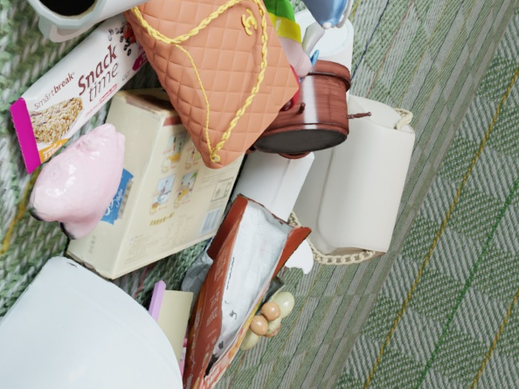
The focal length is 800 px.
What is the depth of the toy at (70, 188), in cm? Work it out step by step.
Edges: (108, 123), (53, 221)
Actual size ≈ 8.6 cm
Size in pixels = √((108 - 53)² + (221 - 123)²) = 112 px
Distance = focal length · actual size / size in pixels = 800 · 8.6 / 112 = 61.4 cm
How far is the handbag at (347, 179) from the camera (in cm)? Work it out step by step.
Edges: (373, 99), (329, 264)
Actual size ≈ 21.4 cm
Size in pixels = √((373 - 329)² + (264 - 99)²) = 171 px
Distance = focal length · actual size / size in pixels = 800 · 21.4 / 171 = 100.1 cm
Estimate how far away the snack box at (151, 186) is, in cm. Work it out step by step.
Edges: (162, 88), (105, 278)
Actual size ≈ 18.3 cm
Size in pixels = √((162 - 105)² + (278 - 88)²) = 198 px
Distance = focal length · actual size / size in pixels = 800 · 18.3 / 198 = 73.9 cm
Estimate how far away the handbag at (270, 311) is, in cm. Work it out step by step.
Edges: (199, 254), (279, 332)
Actual size ≈ 13.8 cm
Size in pixels = √((279 - 199)² + (332 - 254)²) = 112 px
Distance = focal length · actual size / size in pixels = 800 · 13.8 / 112 = 98.6 cm
